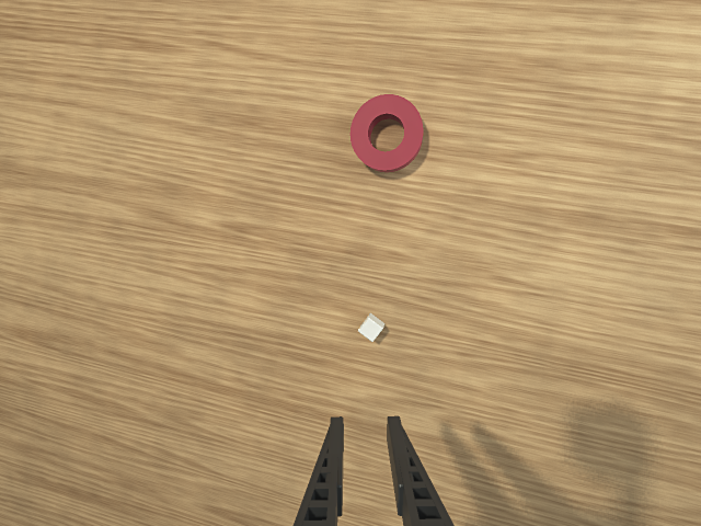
Q1. What distance is the block seen at (371,327) from the camera at in mm? Leave out the unit.
A1. 346

Q2. What's the range from the camera to the spot at (45,398) in mm? Leave out the unit.
A2. 457

Q3. What distance separates the spot at (583,506) from the camera in mm? Leave out the unit.
A3. 350

Q4. i need the depth for the spot at (467,128)
Use mm. Leave out the unit.
A4. 322

Q5. Judge whether the spot at (470,354) lies more than 140 mm away from the camera. Return a boolean.
A5. true

Q6. How far back from the lens is the spot at (194,114) in mm? Leave out the unit.
A6. 368

